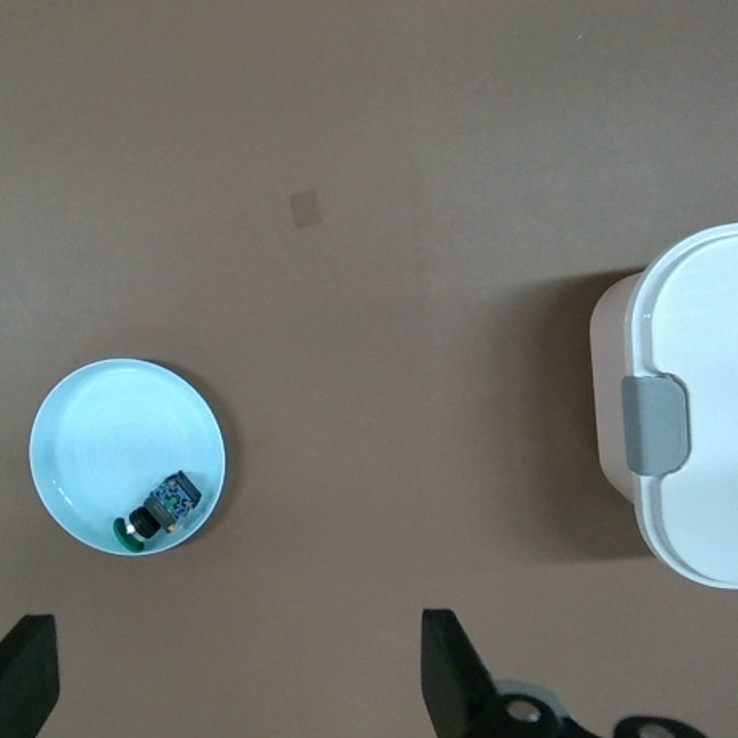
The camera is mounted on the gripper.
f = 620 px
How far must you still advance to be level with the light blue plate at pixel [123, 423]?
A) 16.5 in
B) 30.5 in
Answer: A) 16.5 in
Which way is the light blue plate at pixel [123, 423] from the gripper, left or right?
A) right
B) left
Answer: B) left
